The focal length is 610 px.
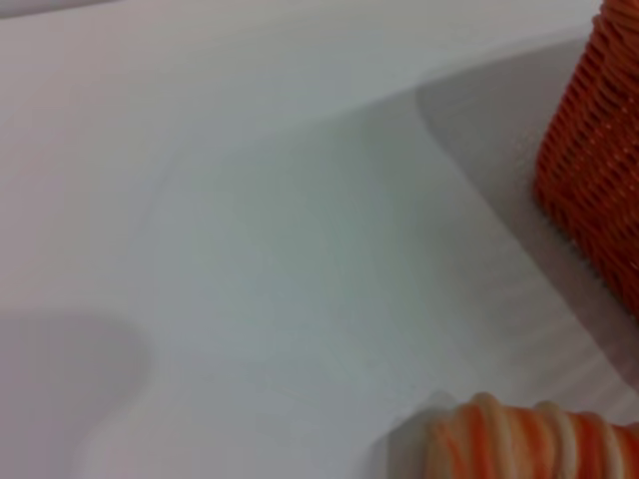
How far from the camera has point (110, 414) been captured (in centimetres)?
23.5

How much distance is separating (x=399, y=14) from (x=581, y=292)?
20.9cm

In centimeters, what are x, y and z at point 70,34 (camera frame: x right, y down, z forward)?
(-13.1, -11.2, 33.1)

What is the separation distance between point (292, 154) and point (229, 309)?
9.3 centimetres

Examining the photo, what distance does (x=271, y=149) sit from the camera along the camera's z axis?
12.34 inches

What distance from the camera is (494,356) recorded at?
279 mm

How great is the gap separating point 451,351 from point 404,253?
0.171 ft

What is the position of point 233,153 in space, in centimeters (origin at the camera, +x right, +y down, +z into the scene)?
(-4.0, -4.5, 30.7)

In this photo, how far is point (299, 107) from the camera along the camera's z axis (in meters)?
0.332

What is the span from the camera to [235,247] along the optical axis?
282mm

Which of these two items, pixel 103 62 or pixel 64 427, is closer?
pixel 64 427

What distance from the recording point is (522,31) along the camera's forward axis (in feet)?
1.320

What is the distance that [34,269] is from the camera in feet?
0.851

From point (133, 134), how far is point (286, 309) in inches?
4.64

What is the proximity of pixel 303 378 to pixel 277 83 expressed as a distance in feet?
0.550

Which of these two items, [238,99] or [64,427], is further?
[238,99]

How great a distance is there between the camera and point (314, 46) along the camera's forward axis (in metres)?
0.359

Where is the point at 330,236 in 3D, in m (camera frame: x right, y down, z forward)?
(0.009, -0.003, 0.295)

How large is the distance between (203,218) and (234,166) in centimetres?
3.4

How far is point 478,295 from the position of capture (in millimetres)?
295
